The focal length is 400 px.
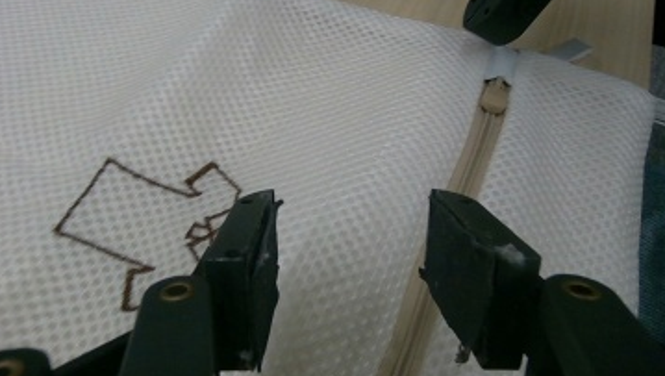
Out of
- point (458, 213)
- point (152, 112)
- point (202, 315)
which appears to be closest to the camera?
point (202, 315)

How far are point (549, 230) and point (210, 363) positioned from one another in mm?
138

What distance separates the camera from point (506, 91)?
0.18 meters

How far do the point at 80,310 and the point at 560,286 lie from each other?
0.14 meters

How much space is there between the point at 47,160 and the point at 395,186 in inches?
5.44

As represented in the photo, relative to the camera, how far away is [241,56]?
0.614ft

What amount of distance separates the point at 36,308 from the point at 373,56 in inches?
6.74

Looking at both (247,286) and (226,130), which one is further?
(226,130)

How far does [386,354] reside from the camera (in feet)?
0.42

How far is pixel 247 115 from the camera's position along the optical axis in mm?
174

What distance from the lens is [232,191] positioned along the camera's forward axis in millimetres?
152

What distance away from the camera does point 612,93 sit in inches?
7.12

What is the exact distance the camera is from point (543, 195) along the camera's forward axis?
6.18 inches

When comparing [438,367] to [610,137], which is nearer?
[438,367]

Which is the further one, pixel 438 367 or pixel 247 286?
pixel 438 367

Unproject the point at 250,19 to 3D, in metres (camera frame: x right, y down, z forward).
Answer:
(-0.041, -0.084, 0.198)

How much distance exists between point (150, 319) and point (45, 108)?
0.15 metres

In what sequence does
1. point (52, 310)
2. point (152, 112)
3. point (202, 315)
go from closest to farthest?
point (202, 315) < point (52, 310) < point (152, 112)

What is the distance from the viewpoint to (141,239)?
0.14 m

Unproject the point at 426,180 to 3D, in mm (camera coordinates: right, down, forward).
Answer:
(38, -3, 163)

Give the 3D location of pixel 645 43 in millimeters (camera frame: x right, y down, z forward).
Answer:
(167, -77, 219)

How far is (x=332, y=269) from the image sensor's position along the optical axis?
141 millimetres
